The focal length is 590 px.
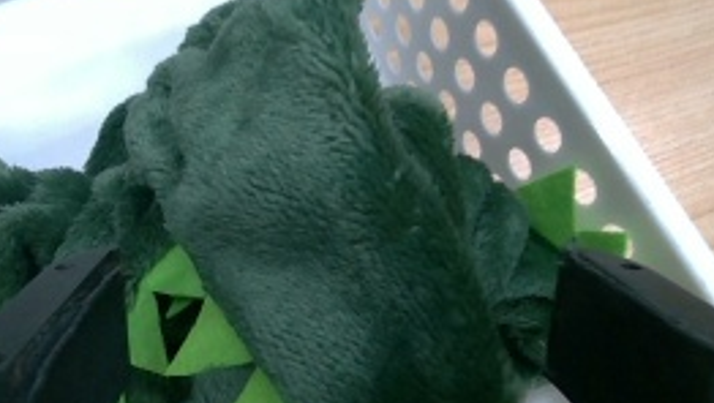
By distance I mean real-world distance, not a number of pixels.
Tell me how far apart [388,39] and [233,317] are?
13.2 centimetres

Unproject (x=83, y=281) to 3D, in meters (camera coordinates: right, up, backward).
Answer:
(-0.037, -0.011, -0.075)

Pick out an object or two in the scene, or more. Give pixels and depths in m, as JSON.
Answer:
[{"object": "green plush", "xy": [314, 260], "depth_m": 0.082}]

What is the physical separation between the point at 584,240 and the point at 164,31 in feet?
0.502

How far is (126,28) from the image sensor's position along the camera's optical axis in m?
0.205

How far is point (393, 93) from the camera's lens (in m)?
0.113

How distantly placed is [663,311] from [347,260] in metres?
0.040

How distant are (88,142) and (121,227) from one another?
0.083m

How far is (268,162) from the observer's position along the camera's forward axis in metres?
0.084

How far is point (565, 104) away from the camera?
13.4cm

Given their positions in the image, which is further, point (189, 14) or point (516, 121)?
point (189, 14)

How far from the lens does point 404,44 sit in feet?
0.617

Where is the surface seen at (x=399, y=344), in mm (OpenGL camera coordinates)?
(5, -19, -78)

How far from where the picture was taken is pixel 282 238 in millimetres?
83

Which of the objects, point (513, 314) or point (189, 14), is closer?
point (513, 314)

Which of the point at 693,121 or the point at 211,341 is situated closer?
the point at 211,341

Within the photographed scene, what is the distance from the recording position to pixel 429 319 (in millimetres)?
80

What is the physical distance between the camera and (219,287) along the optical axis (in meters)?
0.088
